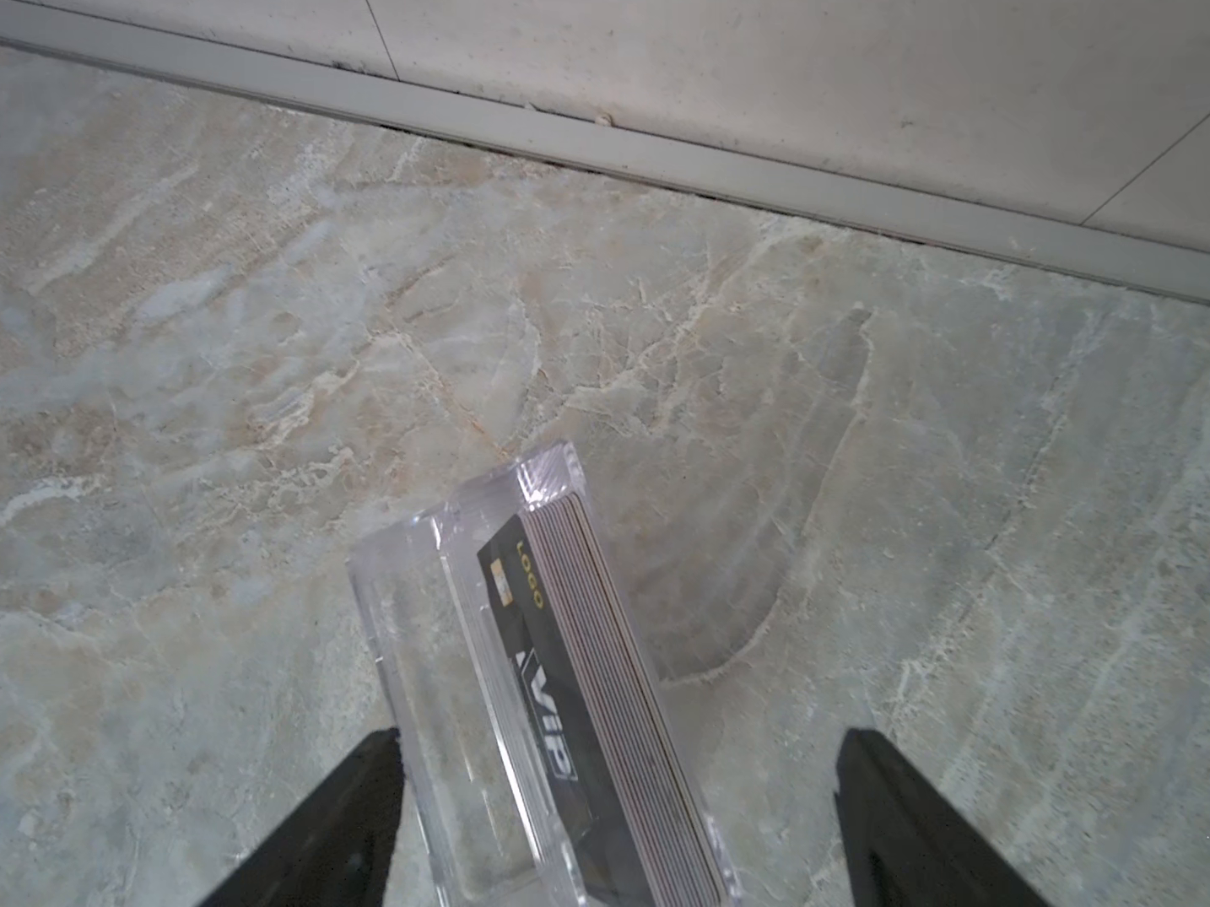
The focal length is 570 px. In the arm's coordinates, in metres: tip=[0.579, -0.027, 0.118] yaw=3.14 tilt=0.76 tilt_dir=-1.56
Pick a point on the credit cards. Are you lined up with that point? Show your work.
Credit cards: pixel (549, 701)
Where the gripper would land if lowered vertically: (611, 737)
Gap right in the image ≈ -0.015 m
Gap up in the image ≈ 0.005 m
Image right, in the arm's axes = (cos(yaw), sin(yaw)) = (cos(3.14), sin(3.14)) = (-1.000, 0.002)
Image up, in the arm's axes = (-sin(yaw), cos(yaw)) = (-0.002, -1.000)
Move = gap right · image right + gap up · image up = -0.015 · (-1.000, 0.002) + 0.005 · (-0.002, -1.000) = (0.015, -0.005) m
Target = tip + move = (0.579, -0.027) + (0.015, -0.005) = (0.594, -0.032) m
Distance to move = √(0.015² + (-0.005)²) = 0.016 m
Lined up (within 0.02 m)? 0.016 < 0.02, so yes
